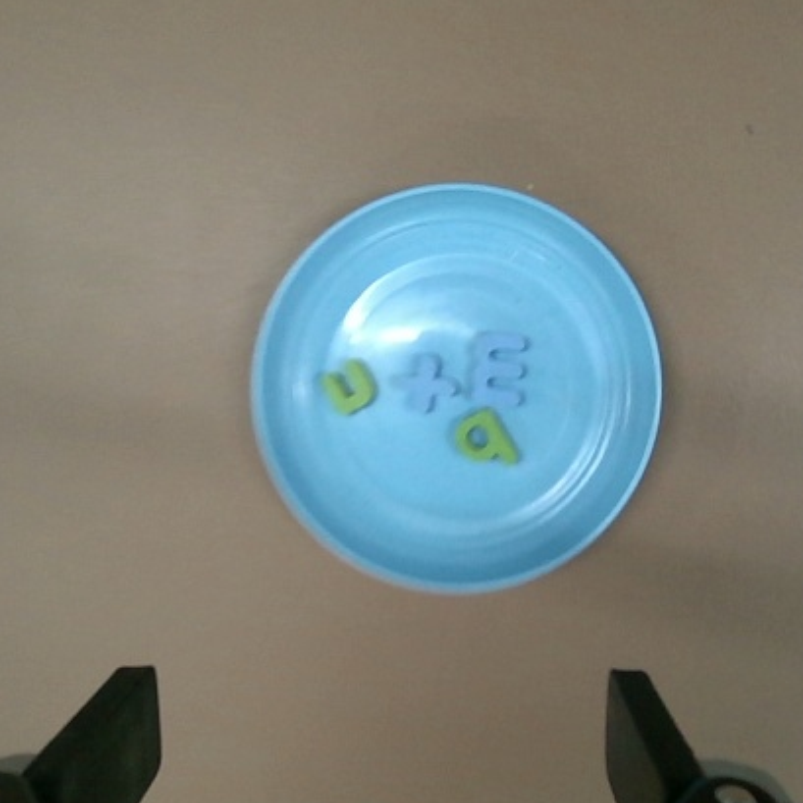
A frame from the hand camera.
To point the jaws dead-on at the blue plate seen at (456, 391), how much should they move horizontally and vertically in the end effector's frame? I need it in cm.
Right 2 cm, then up 6 cm.
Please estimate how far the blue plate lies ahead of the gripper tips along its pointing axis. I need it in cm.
23 cm.
